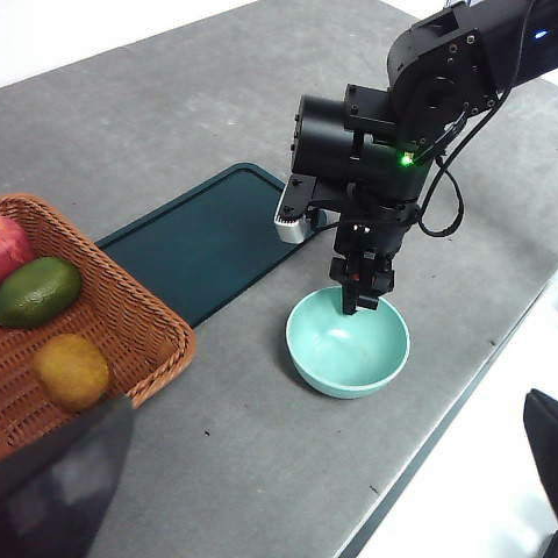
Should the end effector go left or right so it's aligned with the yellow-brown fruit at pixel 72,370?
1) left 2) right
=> 1
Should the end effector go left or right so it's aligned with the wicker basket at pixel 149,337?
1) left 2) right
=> 1
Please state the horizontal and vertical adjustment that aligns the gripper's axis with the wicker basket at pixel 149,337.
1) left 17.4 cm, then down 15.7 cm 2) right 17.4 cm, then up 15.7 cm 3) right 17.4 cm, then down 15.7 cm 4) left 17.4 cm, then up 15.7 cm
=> 1
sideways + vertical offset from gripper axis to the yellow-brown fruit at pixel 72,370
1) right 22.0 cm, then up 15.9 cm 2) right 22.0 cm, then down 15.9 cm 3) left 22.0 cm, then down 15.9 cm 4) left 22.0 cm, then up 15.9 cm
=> 3
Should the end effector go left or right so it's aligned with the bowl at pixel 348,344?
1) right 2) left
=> 1
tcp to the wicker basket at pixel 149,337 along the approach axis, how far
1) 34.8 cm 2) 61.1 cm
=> 1
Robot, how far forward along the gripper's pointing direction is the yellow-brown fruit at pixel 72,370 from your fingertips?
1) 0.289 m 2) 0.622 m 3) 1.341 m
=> 1
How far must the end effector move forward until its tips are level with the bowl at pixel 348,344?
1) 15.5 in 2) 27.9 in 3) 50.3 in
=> 1
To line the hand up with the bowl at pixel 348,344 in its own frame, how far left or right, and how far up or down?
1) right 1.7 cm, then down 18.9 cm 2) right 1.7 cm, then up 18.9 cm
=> 1
